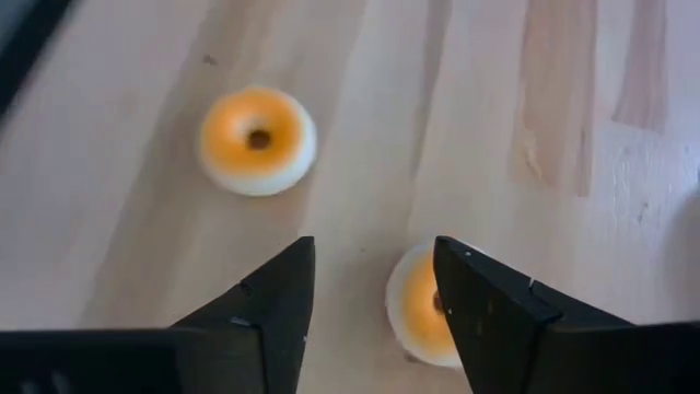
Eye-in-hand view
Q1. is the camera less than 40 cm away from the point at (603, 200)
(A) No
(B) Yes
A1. B

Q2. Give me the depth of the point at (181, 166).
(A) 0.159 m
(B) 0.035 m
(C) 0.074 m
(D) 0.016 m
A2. A

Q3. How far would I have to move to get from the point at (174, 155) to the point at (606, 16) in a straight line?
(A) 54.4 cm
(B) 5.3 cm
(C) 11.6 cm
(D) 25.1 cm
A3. D

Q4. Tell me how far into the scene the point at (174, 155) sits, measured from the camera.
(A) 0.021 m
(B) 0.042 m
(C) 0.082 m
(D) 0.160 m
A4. D

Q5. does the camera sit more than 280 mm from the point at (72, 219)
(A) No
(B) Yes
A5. A

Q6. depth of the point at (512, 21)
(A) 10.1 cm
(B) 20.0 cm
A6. B

